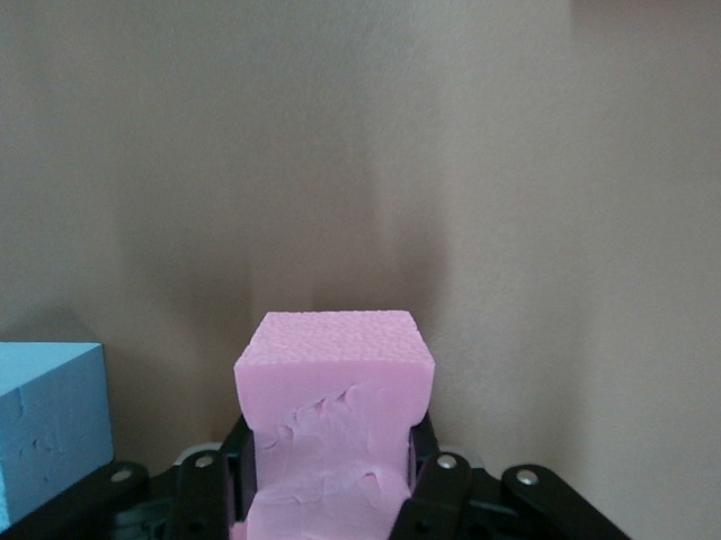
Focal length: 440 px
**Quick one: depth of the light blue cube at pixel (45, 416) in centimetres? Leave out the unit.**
16.8

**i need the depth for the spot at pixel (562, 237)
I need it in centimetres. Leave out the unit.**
19.1

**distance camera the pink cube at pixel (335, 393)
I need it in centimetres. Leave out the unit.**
13.3

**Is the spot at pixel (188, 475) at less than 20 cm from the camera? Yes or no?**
yes

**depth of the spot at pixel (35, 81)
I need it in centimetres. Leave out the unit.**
18.6

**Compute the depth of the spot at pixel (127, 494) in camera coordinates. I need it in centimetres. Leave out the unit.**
10.1

